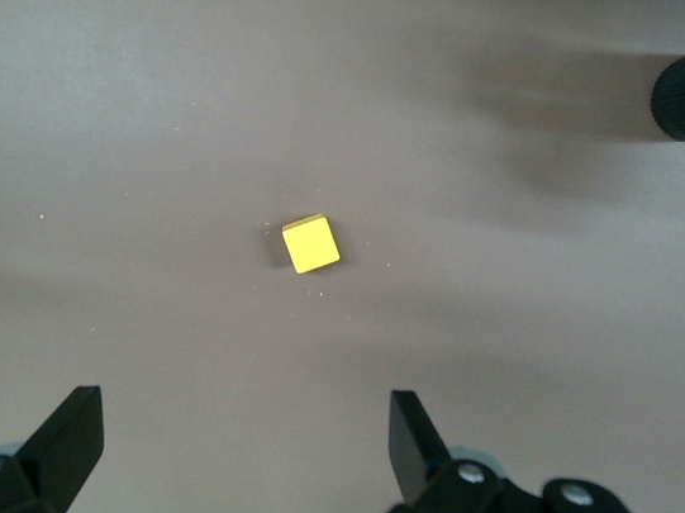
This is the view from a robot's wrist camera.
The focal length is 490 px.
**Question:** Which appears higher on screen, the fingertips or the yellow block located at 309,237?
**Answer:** In the shot, the yellow block located at 309,237 appears higher than the fingertips.

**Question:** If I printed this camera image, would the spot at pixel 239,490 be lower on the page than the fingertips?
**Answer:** Yes.

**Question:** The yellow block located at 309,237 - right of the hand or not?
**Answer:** yes

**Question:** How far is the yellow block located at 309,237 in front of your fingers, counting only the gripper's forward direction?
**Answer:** Still 363 millimeters.

